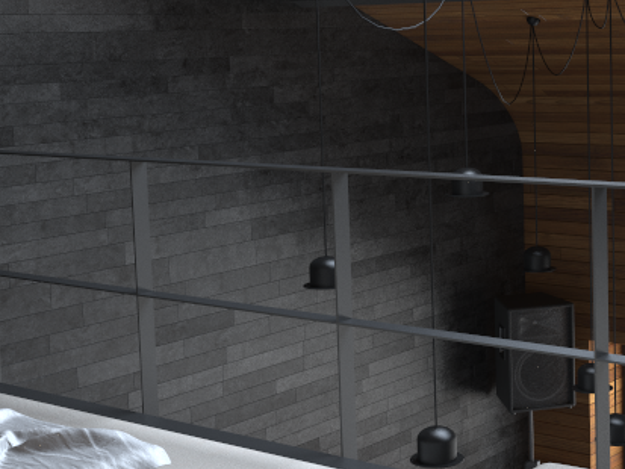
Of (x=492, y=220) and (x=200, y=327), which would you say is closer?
(x=200, y=327)

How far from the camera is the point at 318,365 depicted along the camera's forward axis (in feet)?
25.2

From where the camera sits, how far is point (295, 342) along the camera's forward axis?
7531mm

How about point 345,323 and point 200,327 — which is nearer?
point 345,323

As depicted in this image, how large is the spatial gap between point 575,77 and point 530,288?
1.74 m

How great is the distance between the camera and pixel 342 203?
420cm

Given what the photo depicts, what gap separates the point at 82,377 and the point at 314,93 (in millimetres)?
2079

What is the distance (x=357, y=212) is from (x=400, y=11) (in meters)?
1.19

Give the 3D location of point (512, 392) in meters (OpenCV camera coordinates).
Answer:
(1.28, 1.01, 8.56)

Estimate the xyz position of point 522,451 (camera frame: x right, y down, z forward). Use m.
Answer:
(1.47, 1.52, 9.36)

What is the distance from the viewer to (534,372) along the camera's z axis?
9038mm

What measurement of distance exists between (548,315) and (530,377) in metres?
0.42

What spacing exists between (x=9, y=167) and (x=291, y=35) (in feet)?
6.26

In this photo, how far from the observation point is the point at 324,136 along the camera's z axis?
7.58m

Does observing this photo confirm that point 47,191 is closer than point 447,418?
Yes

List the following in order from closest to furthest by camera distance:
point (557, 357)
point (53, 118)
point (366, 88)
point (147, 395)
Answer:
point (147, 395) < point (53, 118) < point (366, 88) < point (557, 357)

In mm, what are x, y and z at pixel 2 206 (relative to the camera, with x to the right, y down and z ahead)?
(-1344, -127, 6054)

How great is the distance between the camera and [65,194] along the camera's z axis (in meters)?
6.30

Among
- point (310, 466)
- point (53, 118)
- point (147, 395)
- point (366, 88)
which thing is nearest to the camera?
point (310, 466)

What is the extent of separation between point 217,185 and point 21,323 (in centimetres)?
131

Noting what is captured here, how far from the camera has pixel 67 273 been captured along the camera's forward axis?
250 inches

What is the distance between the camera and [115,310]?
657 centimetres

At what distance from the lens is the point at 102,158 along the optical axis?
4.88 m
